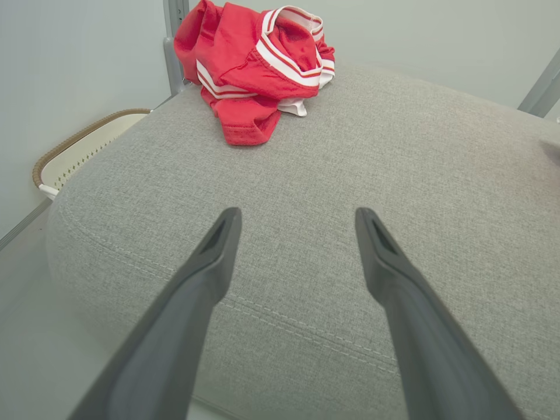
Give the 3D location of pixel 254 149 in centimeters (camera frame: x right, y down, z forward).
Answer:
(-2.5, -6.0, 28.1)

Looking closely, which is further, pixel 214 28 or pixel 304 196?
pixel 214 28

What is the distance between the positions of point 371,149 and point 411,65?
0.589 m

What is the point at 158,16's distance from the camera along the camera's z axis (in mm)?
698

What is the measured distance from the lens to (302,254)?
0.725ft

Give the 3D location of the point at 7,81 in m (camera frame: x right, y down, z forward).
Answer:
(-0.412, -0.194, 0.416)

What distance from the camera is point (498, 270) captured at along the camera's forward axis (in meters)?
0.219

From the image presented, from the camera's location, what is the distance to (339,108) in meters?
0.346

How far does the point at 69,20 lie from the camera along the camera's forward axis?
48.1 cm

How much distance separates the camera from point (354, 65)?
0.467m

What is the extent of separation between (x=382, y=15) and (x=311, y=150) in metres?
0.616

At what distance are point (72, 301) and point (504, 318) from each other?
1.171 feet

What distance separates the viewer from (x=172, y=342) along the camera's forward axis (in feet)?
0.208

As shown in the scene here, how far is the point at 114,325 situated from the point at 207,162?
0.163 meters

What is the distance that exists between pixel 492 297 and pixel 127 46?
78.9 centimetres

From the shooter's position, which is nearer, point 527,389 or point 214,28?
point 527,389

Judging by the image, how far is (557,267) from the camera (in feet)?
0.734

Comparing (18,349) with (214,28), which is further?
(18,349)

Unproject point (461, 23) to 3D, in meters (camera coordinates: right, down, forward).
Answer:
(0.427, -0.440, 0.626)

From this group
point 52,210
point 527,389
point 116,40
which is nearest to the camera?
point 527,389

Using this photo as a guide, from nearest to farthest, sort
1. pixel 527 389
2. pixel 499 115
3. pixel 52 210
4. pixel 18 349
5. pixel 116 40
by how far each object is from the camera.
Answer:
pixel 527 389 < pixel 52 210 < pixel 499 115 < pixel 18 349 < pixel 116 40

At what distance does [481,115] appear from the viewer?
0.386 metres

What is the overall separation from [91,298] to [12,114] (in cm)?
39.6
